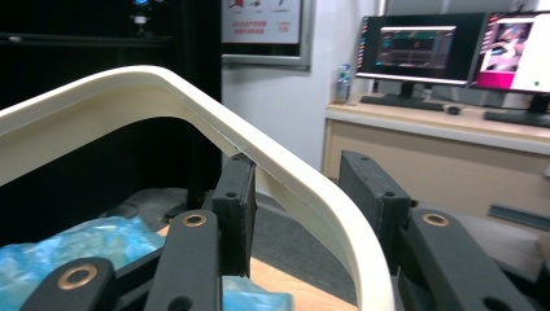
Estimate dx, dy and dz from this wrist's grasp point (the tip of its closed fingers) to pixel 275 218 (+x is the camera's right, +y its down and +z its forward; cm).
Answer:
(0.1, 39.2, 167.2)

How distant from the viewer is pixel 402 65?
1.590 metres

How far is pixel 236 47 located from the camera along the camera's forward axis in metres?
1.632

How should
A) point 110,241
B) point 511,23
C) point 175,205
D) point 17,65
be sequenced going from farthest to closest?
point 175,205 > point 511,23 > point 17,65 > point 110,241

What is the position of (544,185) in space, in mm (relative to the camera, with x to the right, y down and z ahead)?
(1053, 119, 1093)

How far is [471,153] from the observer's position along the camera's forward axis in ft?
3.928

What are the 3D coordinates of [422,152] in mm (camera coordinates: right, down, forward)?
(690, -15, 1308)

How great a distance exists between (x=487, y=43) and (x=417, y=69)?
31.8 cm

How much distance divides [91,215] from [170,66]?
886 millimetres

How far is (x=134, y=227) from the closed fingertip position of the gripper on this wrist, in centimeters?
17.4

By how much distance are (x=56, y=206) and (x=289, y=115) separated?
1232 millimetres

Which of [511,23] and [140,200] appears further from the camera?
[140,200]

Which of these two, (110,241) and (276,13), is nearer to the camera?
(110,241)

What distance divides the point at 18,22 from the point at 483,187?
193.4cm

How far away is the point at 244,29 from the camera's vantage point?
5.150ft

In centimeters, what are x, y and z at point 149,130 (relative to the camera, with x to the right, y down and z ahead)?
(-69.7, -14.2, 157.7)

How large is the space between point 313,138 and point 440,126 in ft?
2.033

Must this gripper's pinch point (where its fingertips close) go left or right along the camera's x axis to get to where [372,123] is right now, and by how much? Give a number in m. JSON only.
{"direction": "right", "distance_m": 0.474}

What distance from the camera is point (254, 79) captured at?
5.461 feet

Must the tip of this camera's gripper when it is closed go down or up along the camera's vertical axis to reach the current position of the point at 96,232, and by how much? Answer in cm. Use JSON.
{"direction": "down", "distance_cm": 5.2}

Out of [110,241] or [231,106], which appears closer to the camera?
[110,241]

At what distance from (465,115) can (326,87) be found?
0.679 metres

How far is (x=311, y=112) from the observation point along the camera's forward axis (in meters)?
1.533

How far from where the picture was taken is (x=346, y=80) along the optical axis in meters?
1.466

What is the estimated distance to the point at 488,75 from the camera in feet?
4.517

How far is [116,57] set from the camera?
4.321 feet

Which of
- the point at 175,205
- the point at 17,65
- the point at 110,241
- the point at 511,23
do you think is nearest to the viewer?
the point at 110,241
